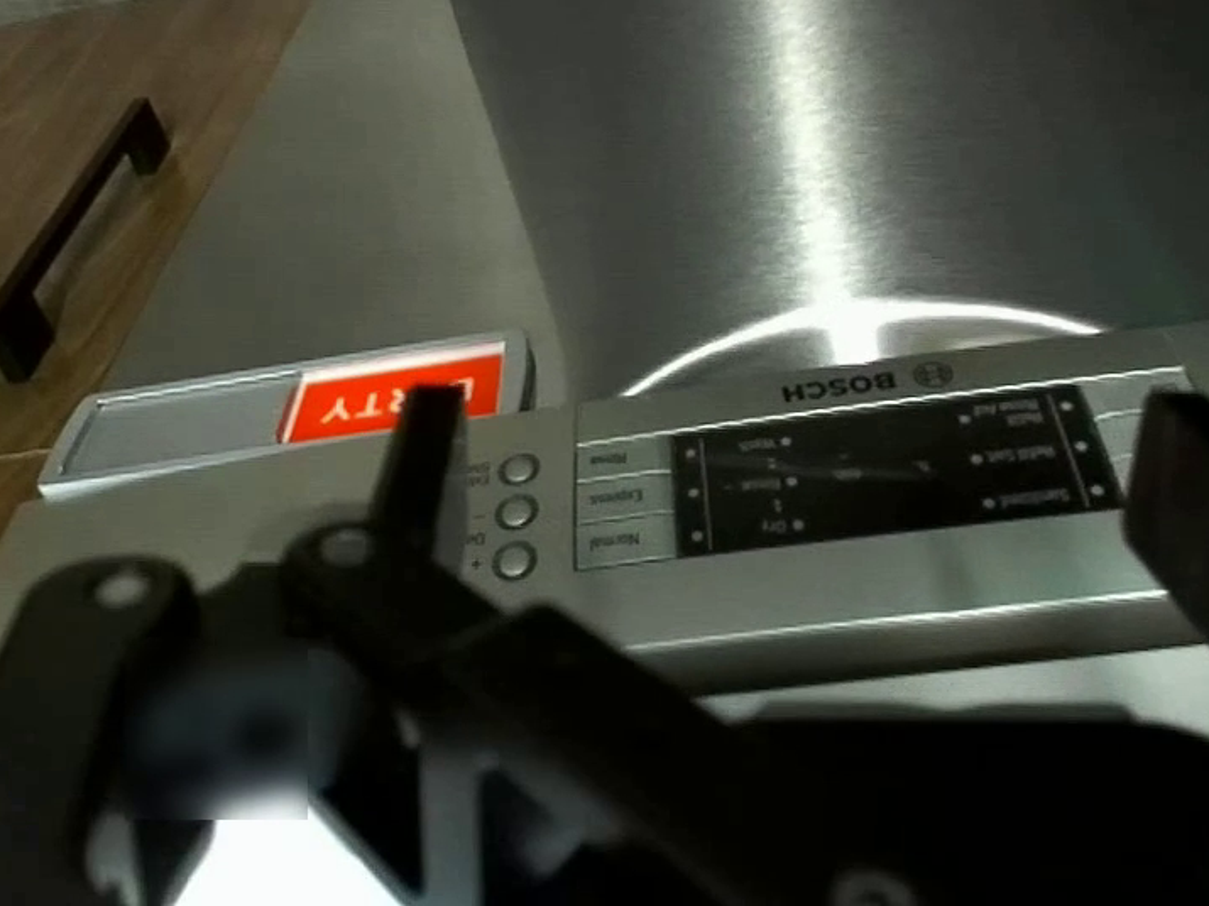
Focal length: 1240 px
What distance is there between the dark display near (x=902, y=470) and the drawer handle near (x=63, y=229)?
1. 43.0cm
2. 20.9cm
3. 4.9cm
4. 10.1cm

1

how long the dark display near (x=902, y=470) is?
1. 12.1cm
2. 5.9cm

1

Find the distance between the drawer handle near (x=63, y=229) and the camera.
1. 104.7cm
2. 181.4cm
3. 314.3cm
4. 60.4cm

4

